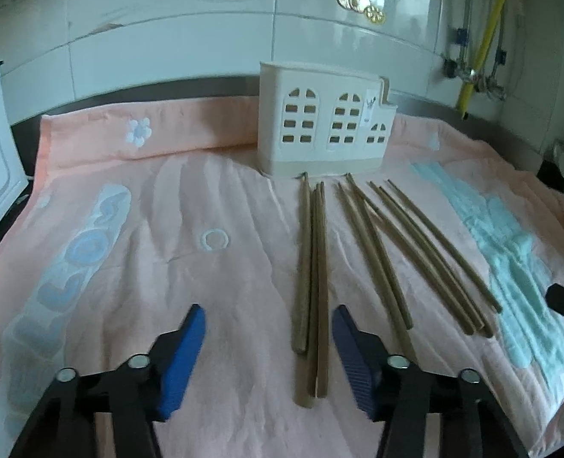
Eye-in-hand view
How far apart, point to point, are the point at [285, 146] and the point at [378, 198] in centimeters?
13.5 cm
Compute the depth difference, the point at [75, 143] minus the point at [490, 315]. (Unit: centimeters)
10.7 cm
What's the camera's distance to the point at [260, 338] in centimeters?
16.6 cm
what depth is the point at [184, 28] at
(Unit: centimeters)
28.8 cm
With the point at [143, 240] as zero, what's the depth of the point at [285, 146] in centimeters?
8.4 cm
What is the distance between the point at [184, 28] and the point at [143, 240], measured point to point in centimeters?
31.9 cm
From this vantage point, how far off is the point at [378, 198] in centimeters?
32.2 cm
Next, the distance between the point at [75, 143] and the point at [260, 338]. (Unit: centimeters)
38.5 cm
